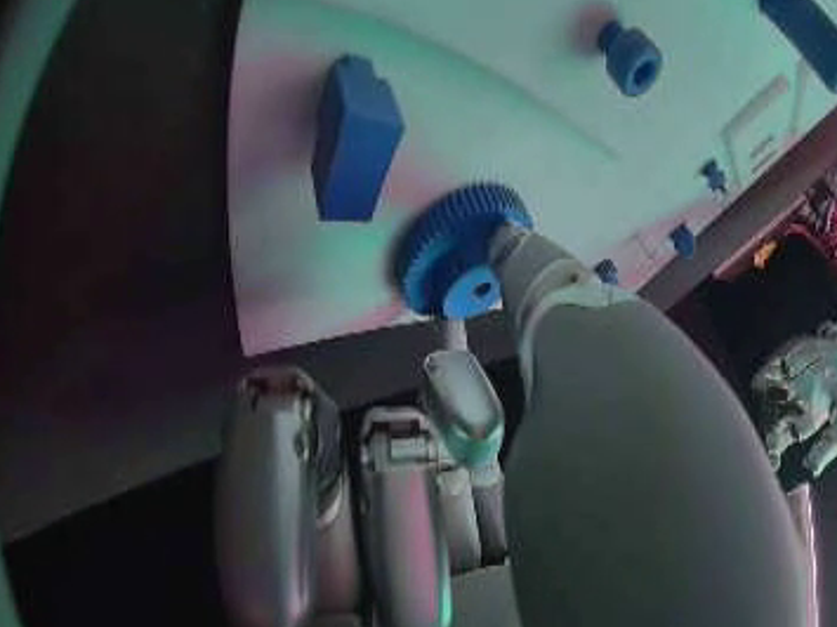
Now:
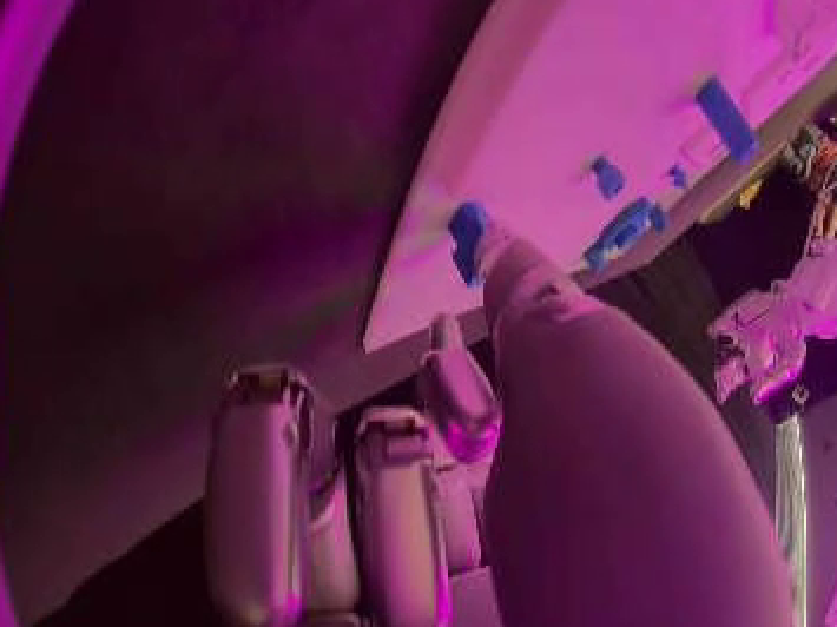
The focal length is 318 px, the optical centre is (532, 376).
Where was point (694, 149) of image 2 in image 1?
[738, 136]
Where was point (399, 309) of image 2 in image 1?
[290, 296]
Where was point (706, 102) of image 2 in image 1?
[773, 5]
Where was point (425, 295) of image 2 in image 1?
[332, 280]
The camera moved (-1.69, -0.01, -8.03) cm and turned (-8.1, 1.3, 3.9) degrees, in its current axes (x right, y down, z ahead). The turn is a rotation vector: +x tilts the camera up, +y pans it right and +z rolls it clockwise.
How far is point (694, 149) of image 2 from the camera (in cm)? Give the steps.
Match in image 1: (738, 136)
Lens distortion: too large to triangulate
Depth by eye ≈ 21.8 cm
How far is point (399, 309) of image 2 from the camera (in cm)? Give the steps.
Match in image 1: (290, 296)
Lens distortion: too large to triangulate
Depth by eye ≈ 16.9 cm
